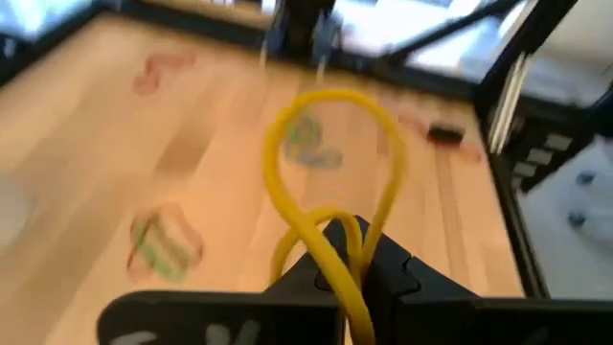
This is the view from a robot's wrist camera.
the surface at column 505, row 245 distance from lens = 40 cm.
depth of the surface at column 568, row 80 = 260 cm.
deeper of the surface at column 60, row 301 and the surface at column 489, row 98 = The surface at column 489, row 98.
